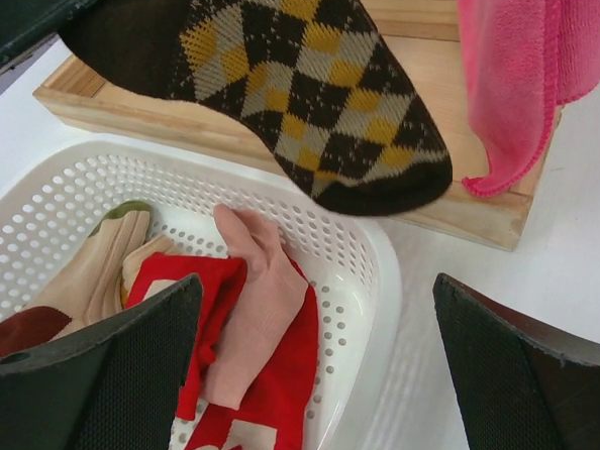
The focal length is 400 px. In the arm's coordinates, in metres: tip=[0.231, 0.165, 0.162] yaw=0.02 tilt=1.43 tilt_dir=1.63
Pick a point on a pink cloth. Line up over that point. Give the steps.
Pink cloth: at (273, 296)
Going straight down, the gripper lands at: (372, 371)
Gap right in the picture ≈ -0.064 m
Gap up in the picture ≈ 0.050 m
Picture right, in the arm's axes = (cos(yaw), sin(yaw)) = (cos(0.02), sin(0.02)) = (1.000, 0.020)
Picture up, in the arm's axes = (-sin(yaw), cos(yaw)) = (-0.020, 1.000)
Move = gap right · picture right + gap up · picture up = -0.064 · (1.000, 0.020) + 0.050 · (-0.020, 1.000) = (-0.065, 0.049) m
Goal = tip + move = (0.231, 0.165) + (-0.065, 0.049) = (0.166, 0.214) m
Length of the move = √((-0.065)² + 0.049²) = 0.081 m
Lined up already (within 0.02 m)? 0.081 ≥ 0.02, so no
